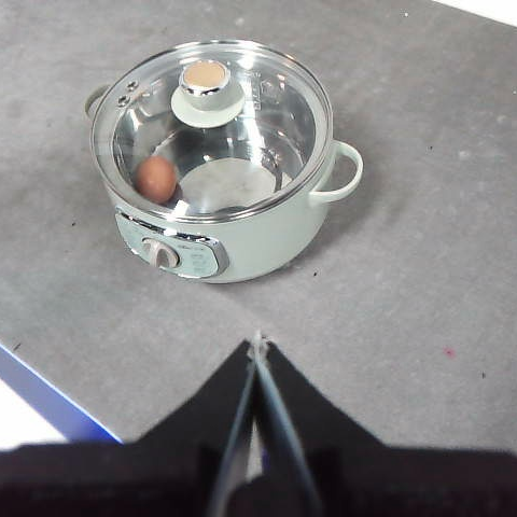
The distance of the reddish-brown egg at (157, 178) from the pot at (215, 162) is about 98mm.
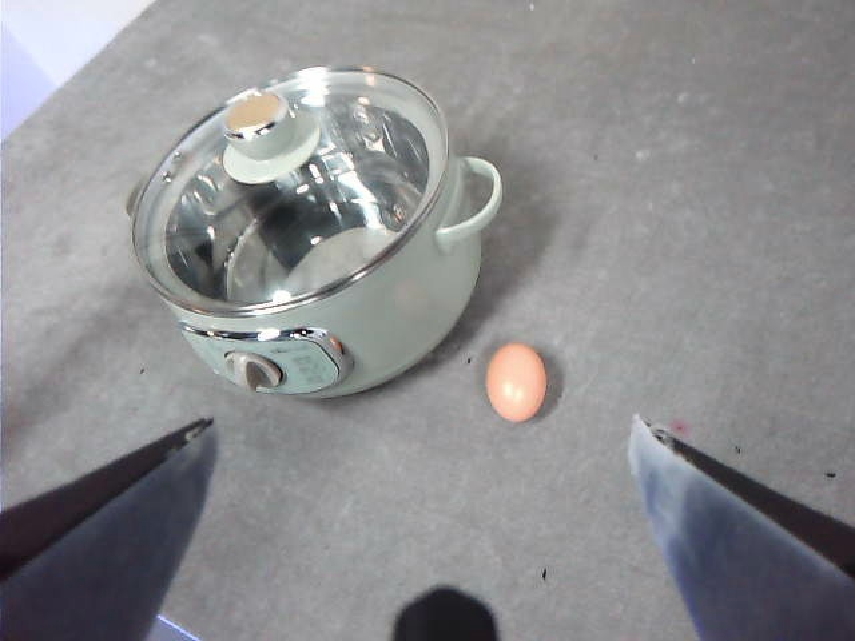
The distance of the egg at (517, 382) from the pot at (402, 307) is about 94mm.
